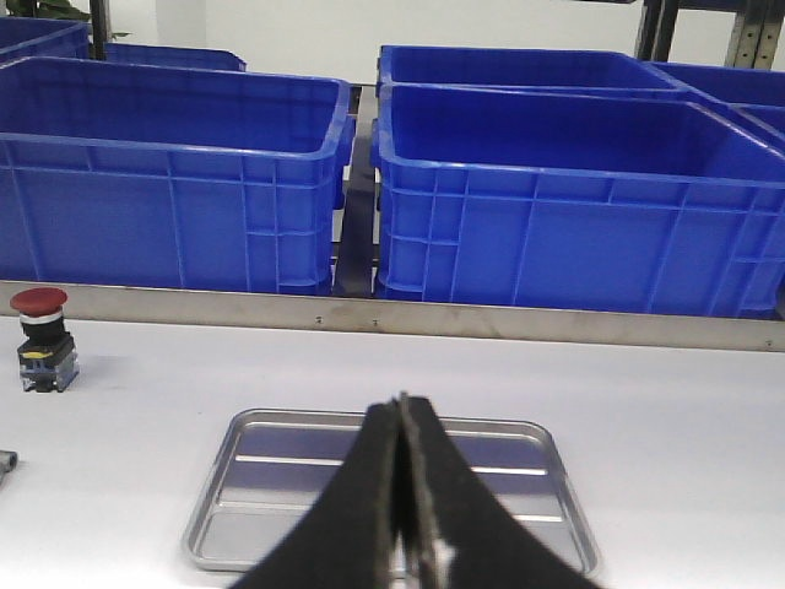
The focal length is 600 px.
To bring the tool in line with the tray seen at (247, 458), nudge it left.
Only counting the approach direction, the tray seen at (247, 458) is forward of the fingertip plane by 243 millimeters.
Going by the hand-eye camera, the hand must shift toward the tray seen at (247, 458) down.
